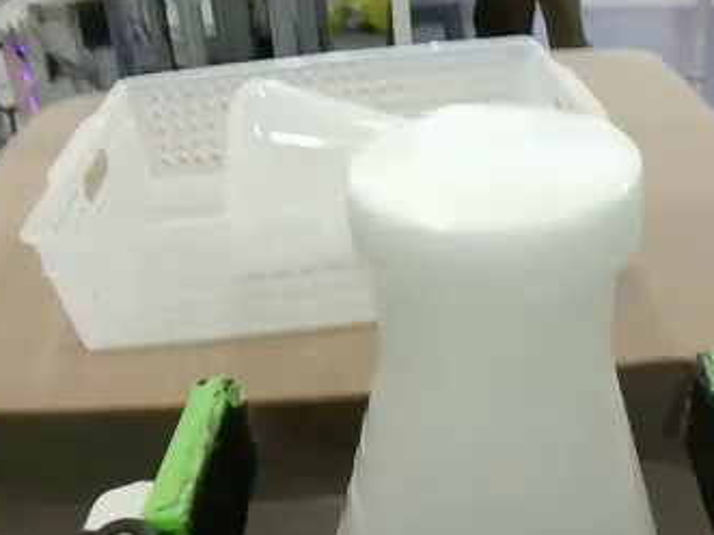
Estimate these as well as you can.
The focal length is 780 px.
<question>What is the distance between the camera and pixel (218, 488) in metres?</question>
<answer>0.121 metres</answer>
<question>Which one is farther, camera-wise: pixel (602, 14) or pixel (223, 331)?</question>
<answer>Pixel (602, 14)</answer>
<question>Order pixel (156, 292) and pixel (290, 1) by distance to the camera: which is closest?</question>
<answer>Pixel (156, 292)</answer>
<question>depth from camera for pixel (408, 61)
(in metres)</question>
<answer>0.495 metres</answer>
